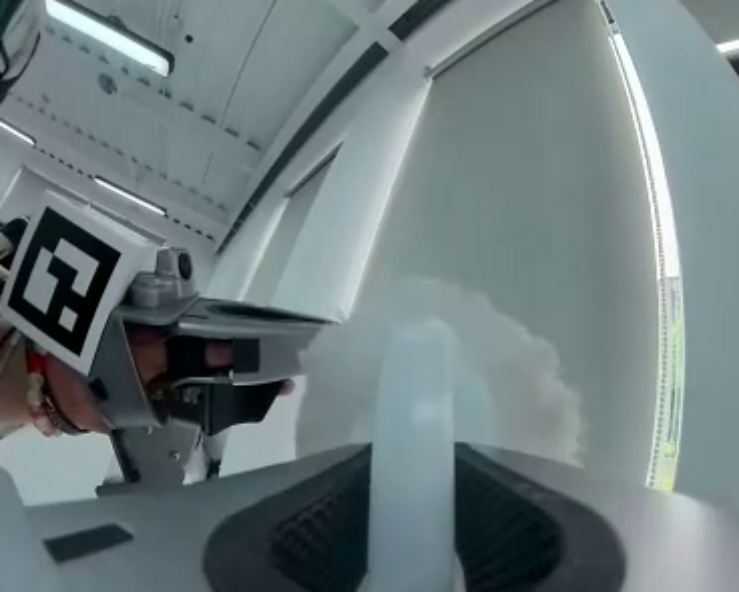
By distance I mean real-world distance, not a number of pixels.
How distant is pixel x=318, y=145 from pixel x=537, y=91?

Looks like 1.422 m.

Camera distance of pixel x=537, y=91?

I'd estimate 0.557 m.

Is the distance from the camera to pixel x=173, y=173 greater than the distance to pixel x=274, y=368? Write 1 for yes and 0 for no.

1

